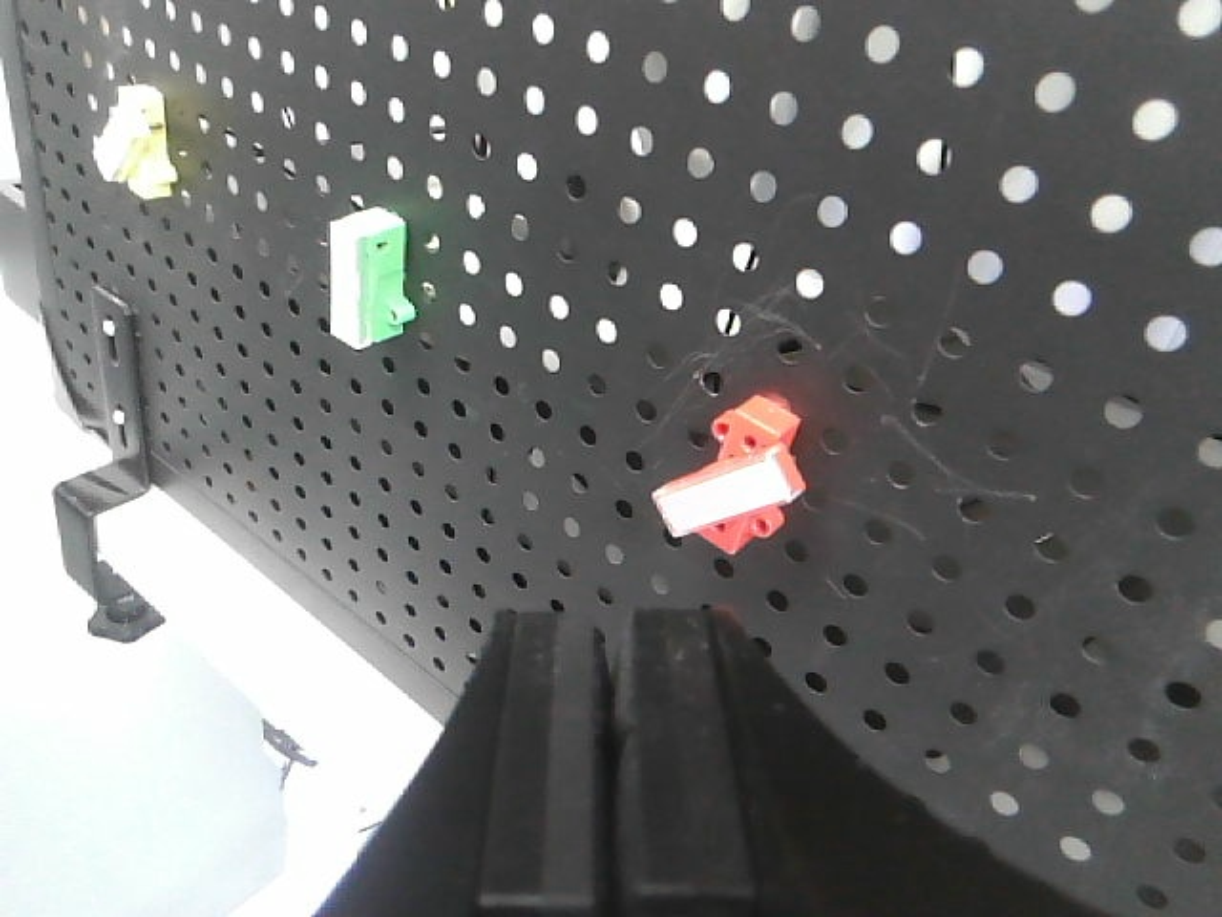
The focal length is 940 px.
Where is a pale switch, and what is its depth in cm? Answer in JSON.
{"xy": [140, 146], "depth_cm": 32.7}
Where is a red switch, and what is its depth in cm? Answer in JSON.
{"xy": [736, 484], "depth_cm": 21.5}
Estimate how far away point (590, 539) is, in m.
0.27
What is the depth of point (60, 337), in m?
0.46
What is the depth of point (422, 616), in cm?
33.4
